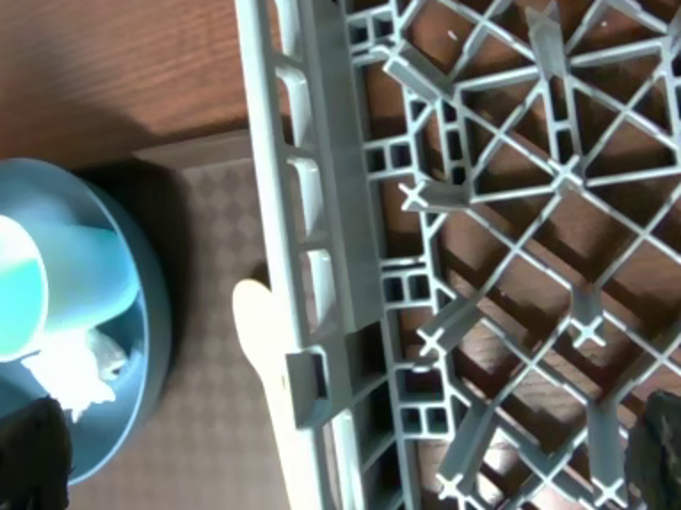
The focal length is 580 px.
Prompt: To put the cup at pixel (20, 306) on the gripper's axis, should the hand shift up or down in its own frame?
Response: down

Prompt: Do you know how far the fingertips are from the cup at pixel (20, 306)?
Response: 30.1 cm

